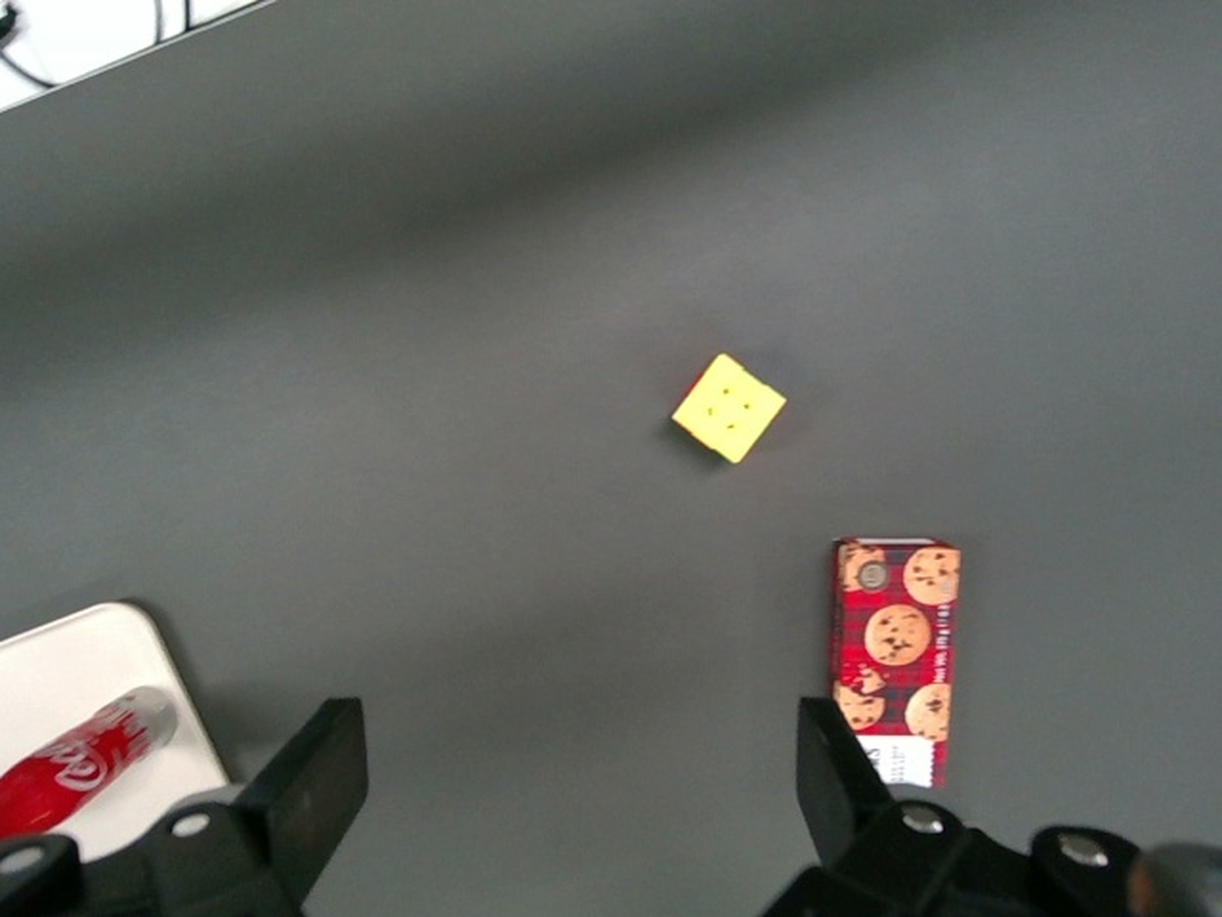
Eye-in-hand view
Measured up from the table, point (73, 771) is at 10.2 cm.
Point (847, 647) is 4.1 cm above the table.
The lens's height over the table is 57.0 cm.
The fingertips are 42.3 cm off the table.
